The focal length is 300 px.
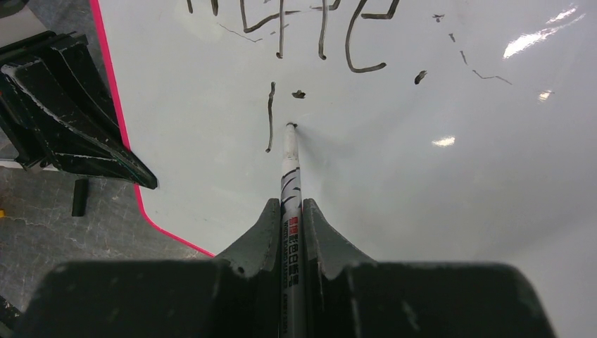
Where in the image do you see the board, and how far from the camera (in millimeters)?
(436, 204), 174 millimeters

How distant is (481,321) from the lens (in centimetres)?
2.9

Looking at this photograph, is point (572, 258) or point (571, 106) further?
point (572, 258)

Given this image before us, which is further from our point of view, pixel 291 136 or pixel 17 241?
pixel 17 241

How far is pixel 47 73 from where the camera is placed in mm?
213

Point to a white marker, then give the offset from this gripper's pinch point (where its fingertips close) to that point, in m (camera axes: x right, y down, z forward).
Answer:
(290, 176), offset (-0.002, -0.014, -0.009)

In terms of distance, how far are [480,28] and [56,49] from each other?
0.27m

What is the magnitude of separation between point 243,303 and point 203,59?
6.73 inches

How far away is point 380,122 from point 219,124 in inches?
4.12

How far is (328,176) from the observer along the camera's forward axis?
7.59 inches

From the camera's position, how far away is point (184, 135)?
22.0 cm

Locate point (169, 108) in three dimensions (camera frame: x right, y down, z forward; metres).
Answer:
(-0.089, -0.043, 0.210)

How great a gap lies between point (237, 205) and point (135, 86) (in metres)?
0.11

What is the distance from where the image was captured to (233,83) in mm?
180

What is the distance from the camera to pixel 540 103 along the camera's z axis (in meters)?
0.13

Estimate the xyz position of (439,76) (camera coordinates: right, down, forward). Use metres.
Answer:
(0.064, -0.042, 0.136)

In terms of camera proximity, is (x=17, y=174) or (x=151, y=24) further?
(x=17, y=174)

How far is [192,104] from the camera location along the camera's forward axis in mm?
201

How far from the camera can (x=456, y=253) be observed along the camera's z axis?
0.19 meters
